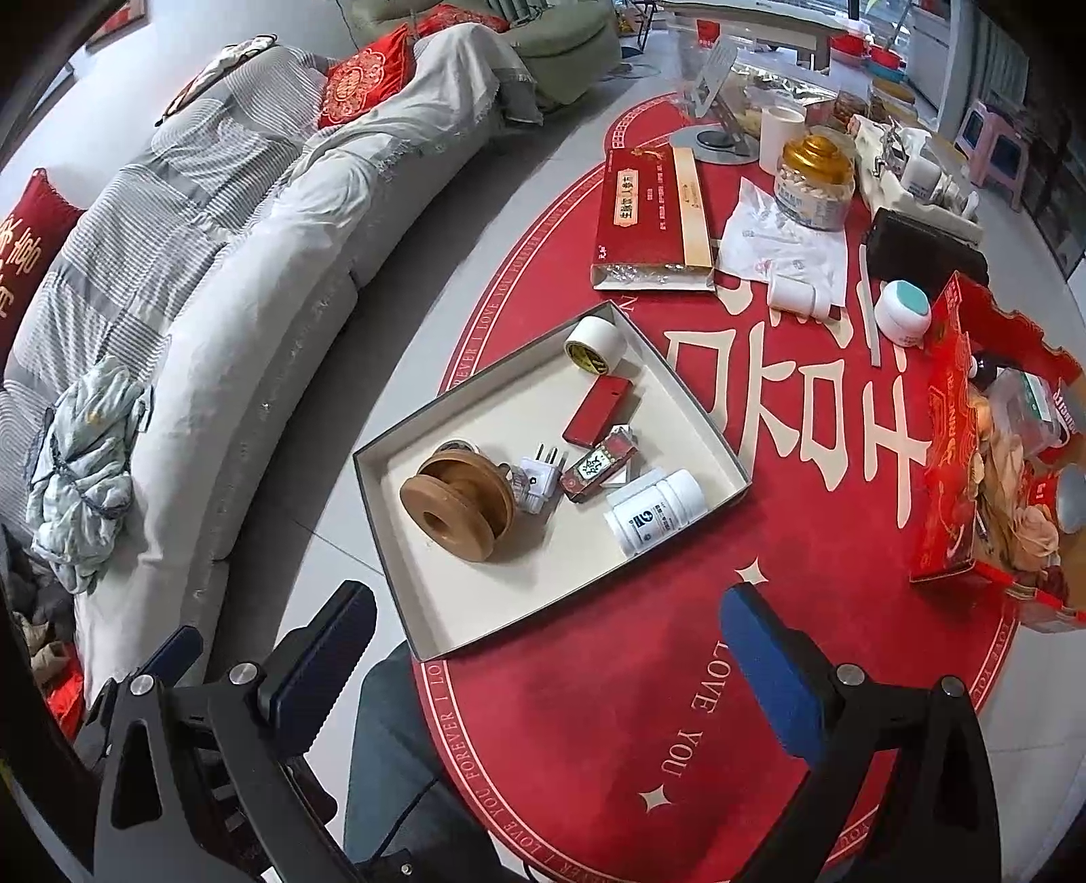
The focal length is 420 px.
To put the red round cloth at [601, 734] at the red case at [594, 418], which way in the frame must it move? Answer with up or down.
up

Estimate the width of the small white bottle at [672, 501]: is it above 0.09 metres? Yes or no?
No.

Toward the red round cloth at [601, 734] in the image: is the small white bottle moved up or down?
down

